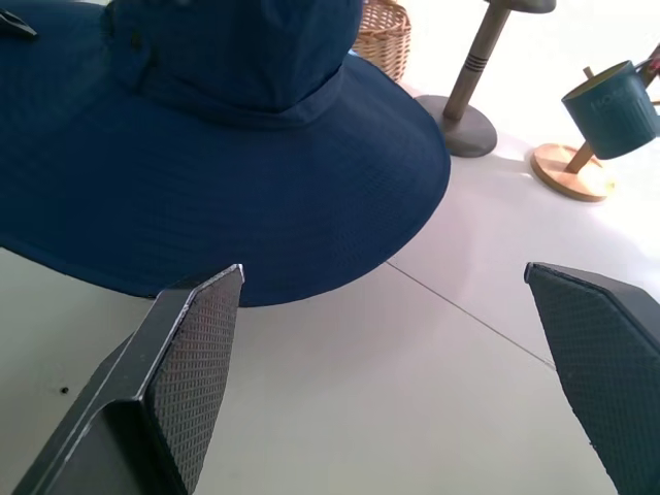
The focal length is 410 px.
depth of the teal mug: 38.9 centimetres
closest between the surface at (550, 142) and the surface at (235, 277): The surface at (235, 277)
wooden stand position in the image: (572, 170)
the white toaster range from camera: No white toaster visible
depth of the surface at (637, 414): 6.6 centimetres
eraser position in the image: Eraser not found
